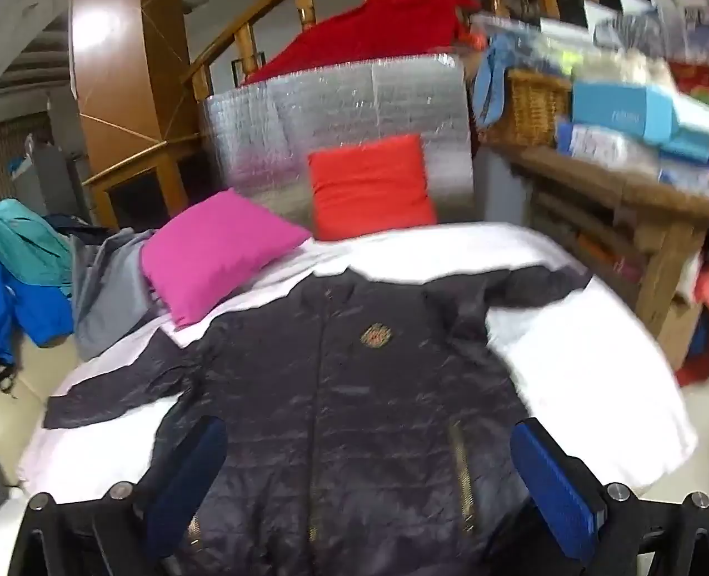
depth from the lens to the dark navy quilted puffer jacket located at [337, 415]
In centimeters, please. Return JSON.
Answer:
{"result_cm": 40.5}
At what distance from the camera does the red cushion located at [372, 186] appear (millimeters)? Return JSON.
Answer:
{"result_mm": 1098}
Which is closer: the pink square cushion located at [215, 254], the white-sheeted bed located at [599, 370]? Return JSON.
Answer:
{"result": "white-sheeted bed"}
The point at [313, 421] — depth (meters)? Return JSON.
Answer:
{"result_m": 0.403}
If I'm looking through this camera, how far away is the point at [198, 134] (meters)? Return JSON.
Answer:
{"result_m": 1.173}
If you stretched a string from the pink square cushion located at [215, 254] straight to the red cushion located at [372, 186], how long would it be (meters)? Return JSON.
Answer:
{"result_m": 0.569}
